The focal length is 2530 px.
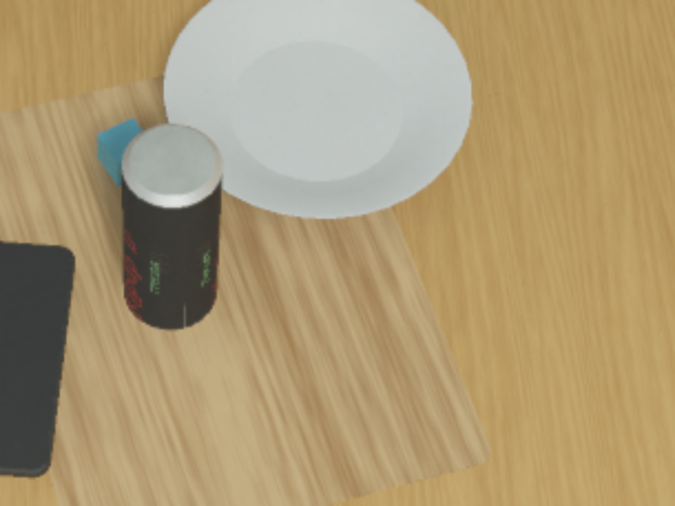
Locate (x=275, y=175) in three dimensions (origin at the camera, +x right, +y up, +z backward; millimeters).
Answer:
(-36, 45, -1479)

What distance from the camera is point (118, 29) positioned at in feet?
5.04

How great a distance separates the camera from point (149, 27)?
1539 millimetres

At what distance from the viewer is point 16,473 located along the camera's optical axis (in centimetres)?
136.3

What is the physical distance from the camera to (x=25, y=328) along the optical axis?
1.41 metres

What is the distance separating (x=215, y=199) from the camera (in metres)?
1.33

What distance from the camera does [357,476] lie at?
1382 millimetres

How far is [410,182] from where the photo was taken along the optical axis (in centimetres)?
146.5

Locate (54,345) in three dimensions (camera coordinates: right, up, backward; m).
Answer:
(-0.157, -0.052, -1.404)

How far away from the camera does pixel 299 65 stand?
1525 mm

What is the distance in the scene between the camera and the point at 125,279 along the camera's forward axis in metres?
1.41

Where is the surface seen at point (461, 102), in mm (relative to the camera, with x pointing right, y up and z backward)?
(73, 88, -1495)
